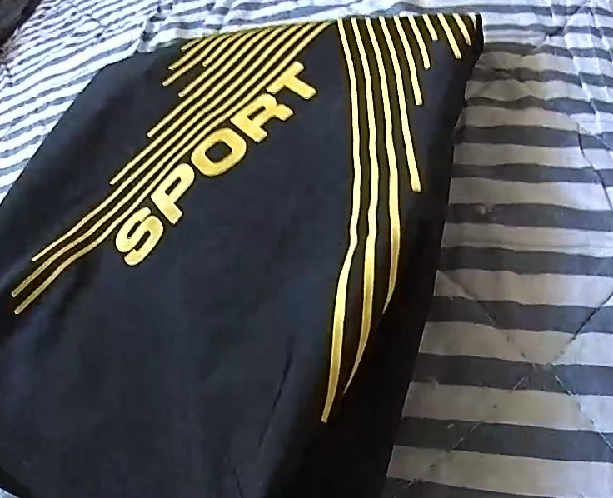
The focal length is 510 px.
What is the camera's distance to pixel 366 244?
0.476 ft

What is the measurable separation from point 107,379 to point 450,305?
0.122 meters

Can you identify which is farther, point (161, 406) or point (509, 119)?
point (509, 119)

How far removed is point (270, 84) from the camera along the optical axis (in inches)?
8.02

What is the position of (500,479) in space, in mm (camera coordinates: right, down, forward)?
(64, 68, 144)

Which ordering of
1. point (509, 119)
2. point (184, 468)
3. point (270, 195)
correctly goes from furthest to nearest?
1. point (509, 119)
2. point (270, 195)
3. point (184, 468)

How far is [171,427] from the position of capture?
0.471 feet

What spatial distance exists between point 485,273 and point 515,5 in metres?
0.181

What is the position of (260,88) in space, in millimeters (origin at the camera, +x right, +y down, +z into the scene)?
(-17, -66, 204)

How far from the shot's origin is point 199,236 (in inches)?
6.73

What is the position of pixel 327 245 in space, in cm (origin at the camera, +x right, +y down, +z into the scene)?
(0.6, -0.1, 15.1)

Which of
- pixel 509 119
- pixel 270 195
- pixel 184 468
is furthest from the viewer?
pixel 509 119

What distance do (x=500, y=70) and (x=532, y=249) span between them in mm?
105

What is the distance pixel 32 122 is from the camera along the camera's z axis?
1.266 ft

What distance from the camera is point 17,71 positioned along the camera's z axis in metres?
0.476

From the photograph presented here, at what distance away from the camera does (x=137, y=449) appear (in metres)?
0.146

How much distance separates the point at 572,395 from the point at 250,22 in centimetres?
29.6

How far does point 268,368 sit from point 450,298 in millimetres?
78

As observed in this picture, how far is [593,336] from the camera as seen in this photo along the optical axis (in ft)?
0.517

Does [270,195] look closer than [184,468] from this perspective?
No

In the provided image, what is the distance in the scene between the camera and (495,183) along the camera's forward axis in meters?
0.202

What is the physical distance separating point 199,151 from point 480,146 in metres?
0.117
